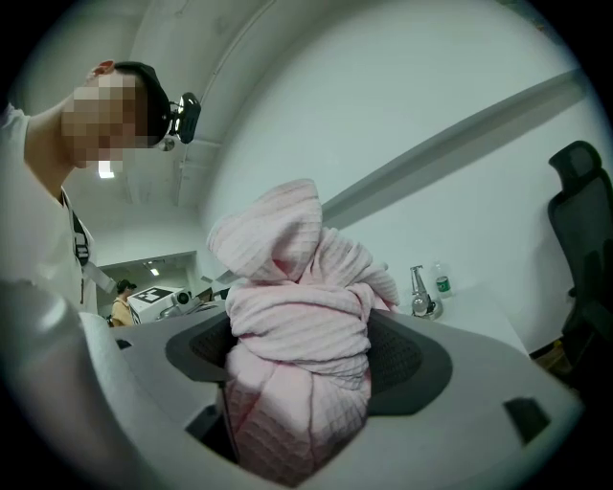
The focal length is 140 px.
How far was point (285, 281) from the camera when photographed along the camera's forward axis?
0.239ft

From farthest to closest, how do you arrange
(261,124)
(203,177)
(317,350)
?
(203,177) > (261,124) > (317,350)

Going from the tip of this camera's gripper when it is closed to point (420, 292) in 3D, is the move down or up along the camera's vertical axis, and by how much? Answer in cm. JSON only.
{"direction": "down", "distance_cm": 13.3}

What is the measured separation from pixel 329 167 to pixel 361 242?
466 mm

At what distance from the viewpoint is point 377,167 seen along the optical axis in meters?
0.571

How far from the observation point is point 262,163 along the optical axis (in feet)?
3.521

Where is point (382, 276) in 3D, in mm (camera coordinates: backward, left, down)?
(-81, -49, 21)

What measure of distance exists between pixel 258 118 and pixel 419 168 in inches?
52.27

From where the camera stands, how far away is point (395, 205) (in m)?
0.667

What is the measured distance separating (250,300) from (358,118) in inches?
34.62

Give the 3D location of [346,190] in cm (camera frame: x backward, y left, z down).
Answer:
(-71.5, -22.5, -26.5)

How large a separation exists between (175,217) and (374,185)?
325.6cm

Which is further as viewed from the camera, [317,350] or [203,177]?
[203,177]

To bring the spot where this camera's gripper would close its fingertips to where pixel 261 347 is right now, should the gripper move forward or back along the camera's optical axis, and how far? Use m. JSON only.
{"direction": "back", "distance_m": 0.049}

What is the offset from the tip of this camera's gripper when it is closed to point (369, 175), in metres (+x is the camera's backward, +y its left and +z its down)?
(-0.509, -0.319, -0.365)

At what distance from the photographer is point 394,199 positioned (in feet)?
2.185

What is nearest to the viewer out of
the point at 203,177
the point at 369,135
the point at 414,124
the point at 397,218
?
the point at 414,124

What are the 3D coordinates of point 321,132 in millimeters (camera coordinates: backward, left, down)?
(-715, -105, -628)

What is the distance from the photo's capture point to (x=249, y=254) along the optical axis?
68 mm

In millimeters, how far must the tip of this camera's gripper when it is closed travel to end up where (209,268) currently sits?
2965

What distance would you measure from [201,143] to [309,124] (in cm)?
153.6

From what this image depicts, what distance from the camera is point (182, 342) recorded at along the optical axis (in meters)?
0.040

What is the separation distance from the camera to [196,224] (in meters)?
2.537

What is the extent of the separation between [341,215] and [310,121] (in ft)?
2.061

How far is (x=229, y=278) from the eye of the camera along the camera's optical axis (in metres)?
2.205

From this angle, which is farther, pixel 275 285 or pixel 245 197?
pixel 245 197
